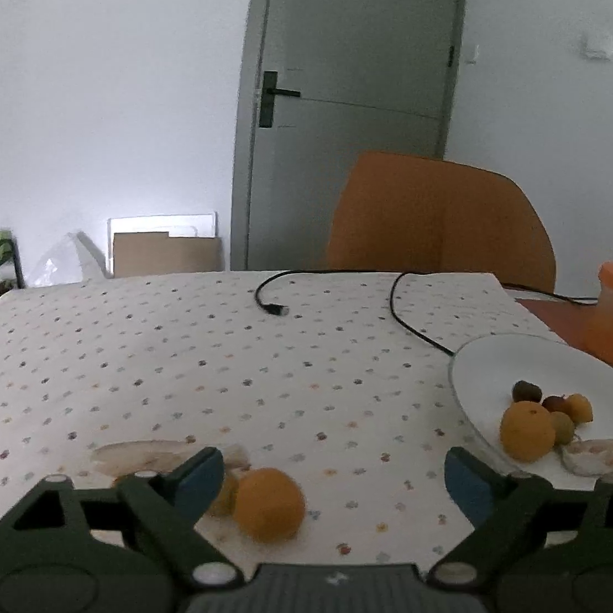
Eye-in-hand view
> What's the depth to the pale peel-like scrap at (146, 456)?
roughly 196 millimeters
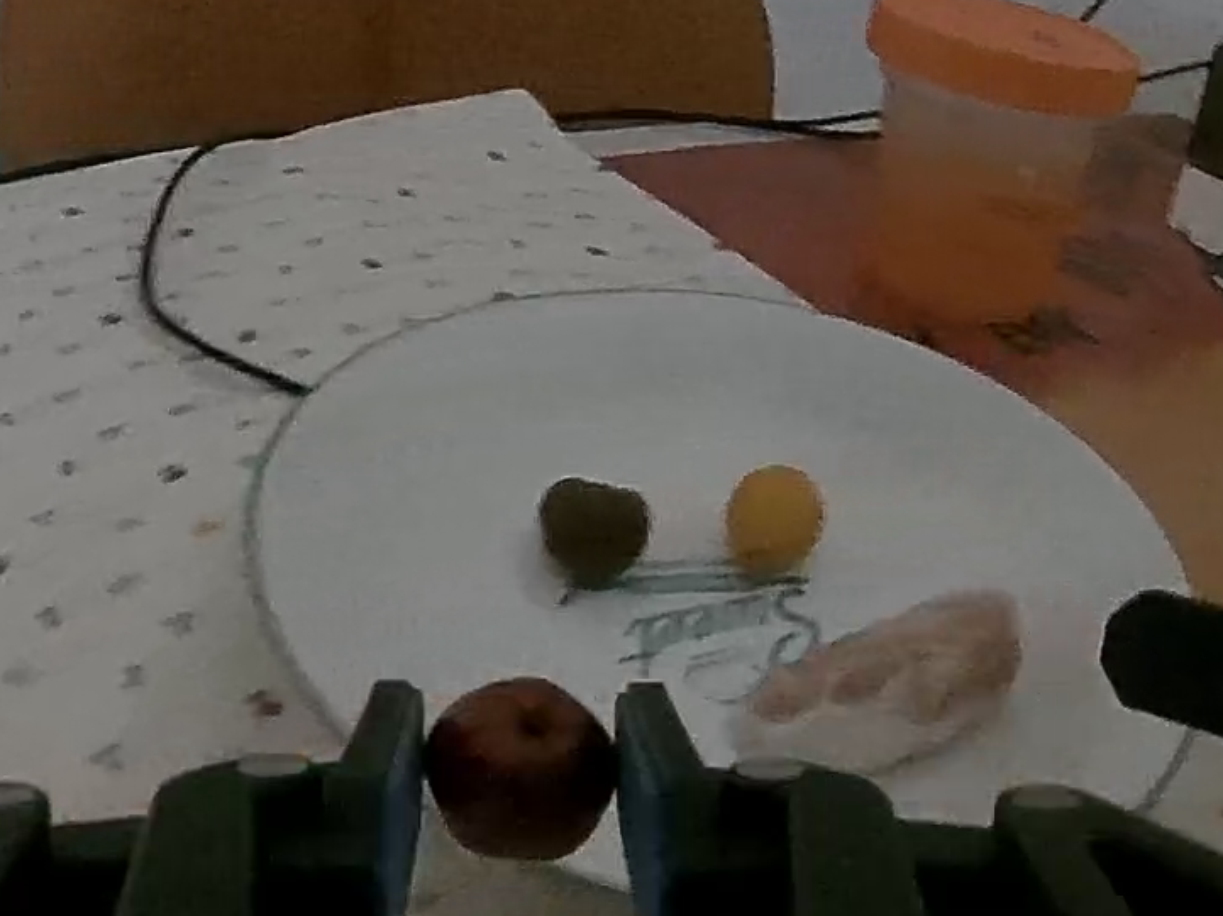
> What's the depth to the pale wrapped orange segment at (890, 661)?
roughly 244 millimeters
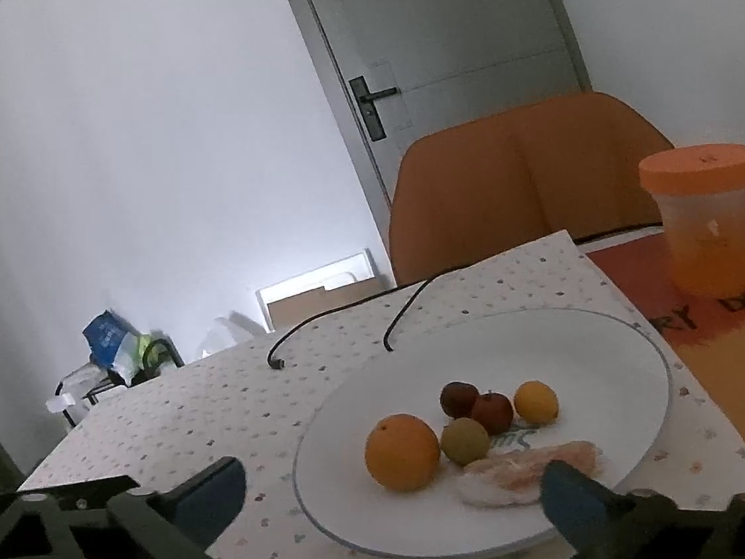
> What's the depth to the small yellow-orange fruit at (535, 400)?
roughly 265 millimeters
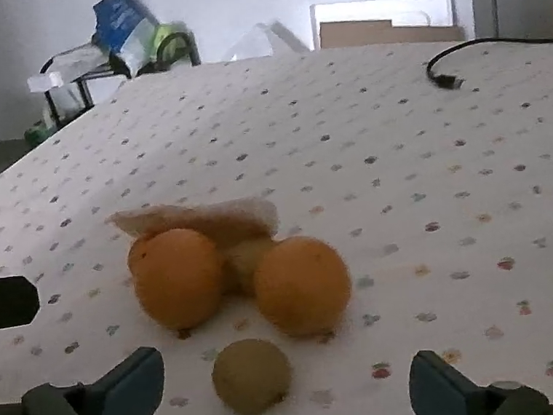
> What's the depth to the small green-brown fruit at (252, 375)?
roughly 181 millimeters
